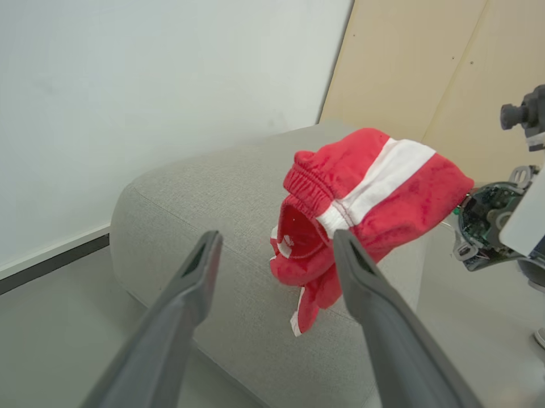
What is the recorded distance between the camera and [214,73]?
88.3 centimetres

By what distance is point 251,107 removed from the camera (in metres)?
1.113

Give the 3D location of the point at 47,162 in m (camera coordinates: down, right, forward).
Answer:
(-0.089, -0.483, 0.583)

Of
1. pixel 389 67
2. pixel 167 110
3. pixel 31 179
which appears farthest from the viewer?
pixel 389 67

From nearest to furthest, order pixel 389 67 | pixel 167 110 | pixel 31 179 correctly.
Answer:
pixel 31 179, pixel 167 110, pixel 389 67

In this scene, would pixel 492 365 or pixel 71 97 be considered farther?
pixel 492 365

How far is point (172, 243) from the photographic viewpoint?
39.6 centimetres

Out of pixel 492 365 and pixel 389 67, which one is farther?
pixel 389 67

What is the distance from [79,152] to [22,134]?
0.382 ft

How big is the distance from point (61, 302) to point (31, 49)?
1.804ft

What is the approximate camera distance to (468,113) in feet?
3.401

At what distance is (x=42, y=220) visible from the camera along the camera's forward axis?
616 mm

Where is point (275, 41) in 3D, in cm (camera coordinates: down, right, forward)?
(-61.5, 1.3, 106.3)

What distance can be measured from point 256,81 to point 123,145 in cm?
57.8

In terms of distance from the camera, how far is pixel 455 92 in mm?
1036

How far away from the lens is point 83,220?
70.5cm

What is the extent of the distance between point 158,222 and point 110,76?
1.423ft

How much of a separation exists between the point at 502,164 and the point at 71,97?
1.323 metres

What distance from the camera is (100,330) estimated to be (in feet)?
1.997

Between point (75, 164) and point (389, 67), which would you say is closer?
point (75, 164)

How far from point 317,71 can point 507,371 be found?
1415 mm

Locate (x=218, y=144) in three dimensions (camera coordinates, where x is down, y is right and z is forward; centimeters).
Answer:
(-22.2, -19.9, 104.7)

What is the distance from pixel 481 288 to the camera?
36.64 inches
